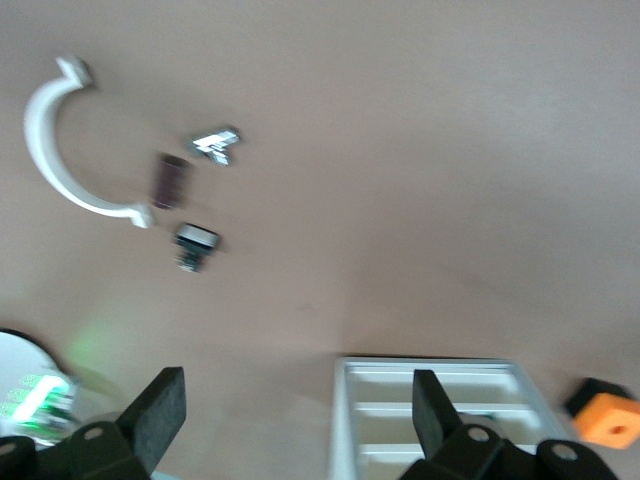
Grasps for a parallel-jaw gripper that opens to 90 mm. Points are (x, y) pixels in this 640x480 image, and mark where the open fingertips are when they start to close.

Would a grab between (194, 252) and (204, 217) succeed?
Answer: Yes

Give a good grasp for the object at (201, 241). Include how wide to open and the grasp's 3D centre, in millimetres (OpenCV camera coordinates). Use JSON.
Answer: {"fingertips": [[175, 227], [221, 246]], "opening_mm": 64, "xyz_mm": [-164, -9, 513]}

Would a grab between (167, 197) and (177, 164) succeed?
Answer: No

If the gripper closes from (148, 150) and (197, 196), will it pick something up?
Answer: Yes

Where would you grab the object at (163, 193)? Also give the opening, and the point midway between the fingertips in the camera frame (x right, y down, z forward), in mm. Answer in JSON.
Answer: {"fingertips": [[153, 174], [190, 187]], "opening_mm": 47, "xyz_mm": [-187, -78, 479]}

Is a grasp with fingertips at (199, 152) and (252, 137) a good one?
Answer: No

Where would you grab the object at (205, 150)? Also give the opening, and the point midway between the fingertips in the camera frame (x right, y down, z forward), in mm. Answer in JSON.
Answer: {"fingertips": [[210, 120], [217, 170]], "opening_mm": 59, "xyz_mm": [-130, -117, 460]}

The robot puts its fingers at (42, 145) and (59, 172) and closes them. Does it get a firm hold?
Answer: No

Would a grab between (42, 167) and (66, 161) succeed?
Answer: Yes

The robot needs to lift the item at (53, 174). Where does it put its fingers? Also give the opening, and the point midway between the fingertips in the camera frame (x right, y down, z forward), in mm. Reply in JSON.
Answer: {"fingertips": [[21, 145], [73, 154]], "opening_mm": 61, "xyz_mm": [-333, -114, 464]}

